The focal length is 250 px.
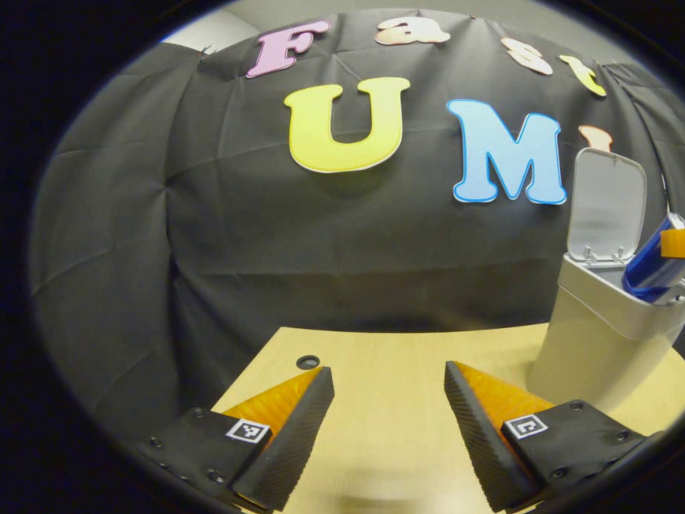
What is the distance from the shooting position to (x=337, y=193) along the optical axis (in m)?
0.590

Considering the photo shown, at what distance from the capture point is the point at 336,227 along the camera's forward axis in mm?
611

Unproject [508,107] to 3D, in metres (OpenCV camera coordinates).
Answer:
(0.447, -0.504, 0.435)

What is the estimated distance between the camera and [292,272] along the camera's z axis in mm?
668

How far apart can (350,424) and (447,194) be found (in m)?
0.607

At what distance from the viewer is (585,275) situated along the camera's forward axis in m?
0.194

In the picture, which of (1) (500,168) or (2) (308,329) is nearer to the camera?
(1) (500,168)

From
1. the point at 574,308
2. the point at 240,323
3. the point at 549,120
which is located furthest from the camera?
the point at 240,323

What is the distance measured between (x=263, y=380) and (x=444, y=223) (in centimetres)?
60.3

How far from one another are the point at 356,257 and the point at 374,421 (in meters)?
0.438

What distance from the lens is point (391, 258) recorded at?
0.602 meters

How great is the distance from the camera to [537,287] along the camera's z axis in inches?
21.30

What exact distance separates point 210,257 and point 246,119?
507 mm

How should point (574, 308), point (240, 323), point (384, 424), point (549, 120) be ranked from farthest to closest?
point (240, 323)
point (549, 120)
point (384, 424)
point (574, 308)

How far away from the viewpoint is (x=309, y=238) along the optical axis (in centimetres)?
63.3

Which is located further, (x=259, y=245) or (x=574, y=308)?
(x=259, y=245)

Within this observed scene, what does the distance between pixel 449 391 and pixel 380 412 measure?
0.326 m

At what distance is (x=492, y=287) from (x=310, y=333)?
53.9cm

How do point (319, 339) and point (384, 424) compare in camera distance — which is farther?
point (319, 339)

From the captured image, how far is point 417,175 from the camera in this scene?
1.776 ft

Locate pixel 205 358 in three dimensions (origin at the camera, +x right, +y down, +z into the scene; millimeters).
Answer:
(-643, 502, 873)

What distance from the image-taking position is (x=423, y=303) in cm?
61.4

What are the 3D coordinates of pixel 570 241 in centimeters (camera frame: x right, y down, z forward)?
(34.3, -3.2, 24.3)
